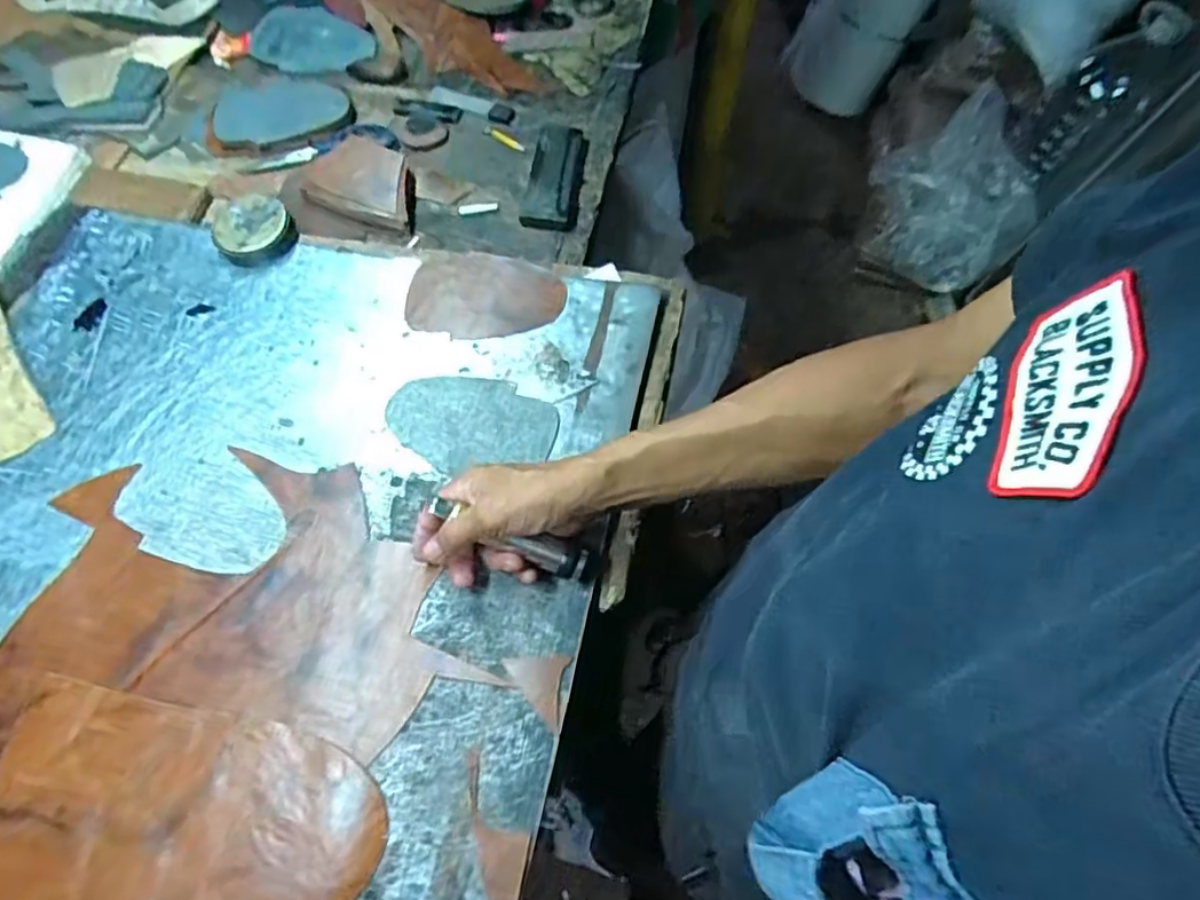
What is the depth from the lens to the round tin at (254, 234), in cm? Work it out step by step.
Opposite edges: (210, 232), (298, 232)
Physical span across the line of sight: about 8.9 cm
Span in the image = 298 - 210 = 88 px
Focal length: about 670 px
Depth = focal length * physical span / span in the image = 670 * 8.9 / 88 = 67.8 cm
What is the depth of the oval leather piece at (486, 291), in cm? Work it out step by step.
Opposite edges: (406, 296), (566, 296)
Physical span across the line of sight: about 15.4 cm
Span in the image = 566 - 406 = 160 px
Depth = focal length * physical span / span in the image = 670 * 15.4 / 160 = 64.5 cm
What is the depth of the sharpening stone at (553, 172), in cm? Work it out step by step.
Opposite edges: (561, 126), (545, 230)
Physical span across the line of sight: about 11.9 cm
Span in the image = sqrt((561 - 545)^2 + (230 - 126)^2) = 105 px
Depth = focal length * physical span / span in the image = 670 * 11.9 / 105 = 75.9 cm
